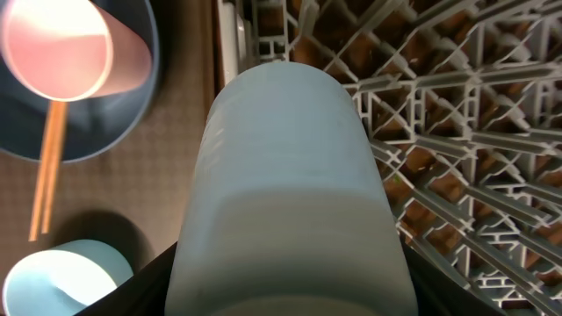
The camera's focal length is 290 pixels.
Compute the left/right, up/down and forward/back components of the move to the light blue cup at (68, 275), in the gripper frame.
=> In the end effector's own frame, reaching the light blue cup at (68, 275) takes a move of 240 mm left, 185 mm down and 163 mm forward.
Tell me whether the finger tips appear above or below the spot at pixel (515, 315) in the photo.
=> In the photo, the finger tips are above the spot at pixel (515, 315).
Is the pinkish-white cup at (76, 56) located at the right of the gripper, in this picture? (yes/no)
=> no
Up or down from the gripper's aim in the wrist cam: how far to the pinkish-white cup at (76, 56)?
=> Measured in the wrist cam image, the pinkish-white cup at (76, 56)'s vertical distance from the end effector's aim line is 50 mm up.
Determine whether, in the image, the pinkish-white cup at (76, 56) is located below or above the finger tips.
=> In the image, the pinkish-white cup at (76, 56) is above the finger tips.
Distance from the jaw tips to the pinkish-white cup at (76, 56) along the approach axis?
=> The along-axis distance from the fingertips to the pinkish-white cup at (76, 56) works out to 172 mm.
